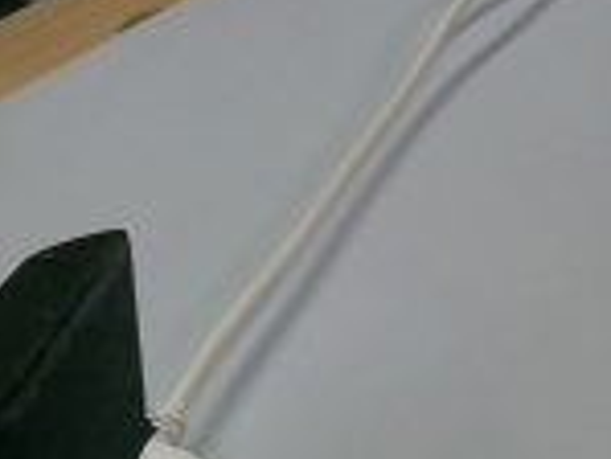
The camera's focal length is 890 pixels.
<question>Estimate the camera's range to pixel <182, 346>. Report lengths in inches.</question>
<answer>Around 12.1 inches.</answer>
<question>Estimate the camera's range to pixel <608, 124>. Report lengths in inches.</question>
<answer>Around 15.5 inches.</answer>
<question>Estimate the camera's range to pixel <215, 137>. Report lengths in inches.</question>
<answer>Around 15.7 inches.</answer>
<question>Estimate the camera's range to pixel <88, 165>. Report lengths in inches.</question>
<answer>Around 15.2 inches.</answer>
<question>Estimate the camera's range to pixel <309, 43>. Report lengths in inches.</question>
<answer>Around 18.0 inches.</answer>
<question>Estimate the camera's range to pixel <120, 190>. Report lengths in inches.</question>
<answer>Around 14.7 inches.</answer>
